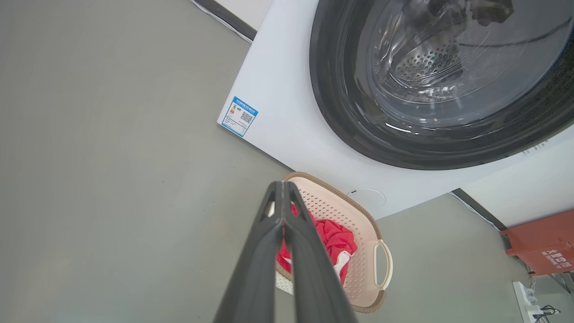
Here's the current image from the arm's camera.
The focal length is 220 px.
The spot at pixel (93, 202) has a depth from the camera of 0.392 meters.
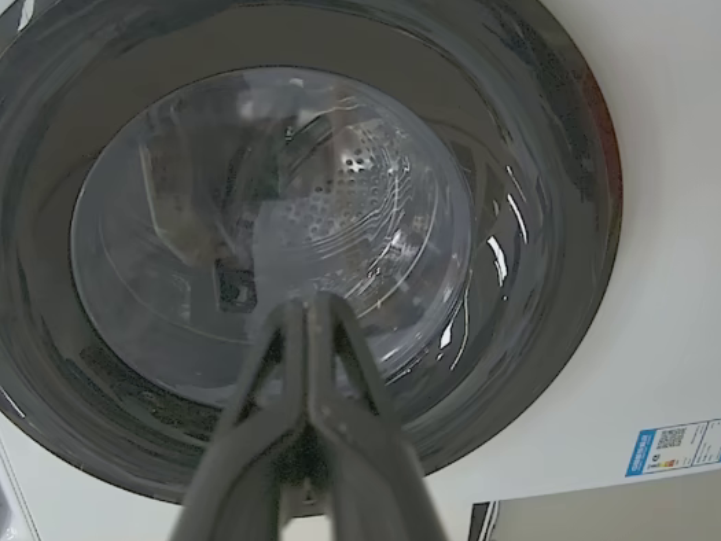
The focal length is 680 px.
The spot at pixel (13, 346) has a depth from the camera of 0.488 meters.
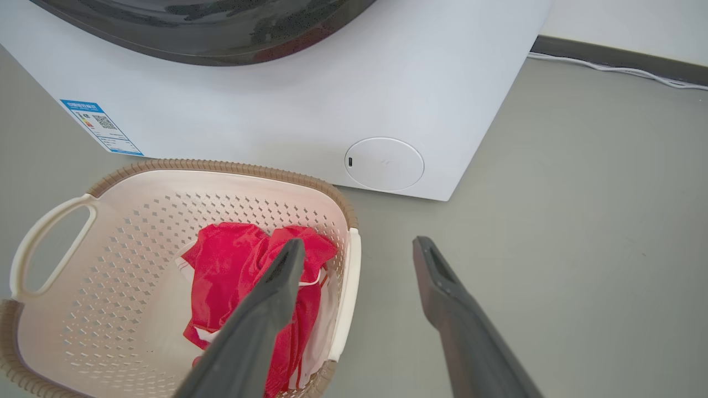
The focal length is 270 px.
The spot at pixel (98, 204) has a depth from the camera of 0.271 meters.
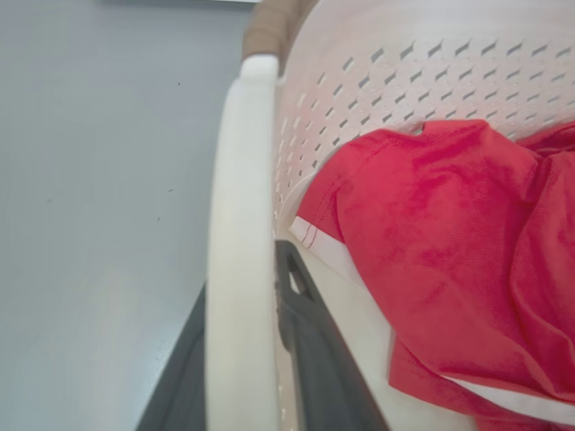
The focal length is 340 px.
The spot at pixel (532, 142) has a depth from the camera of 0.207 meters.
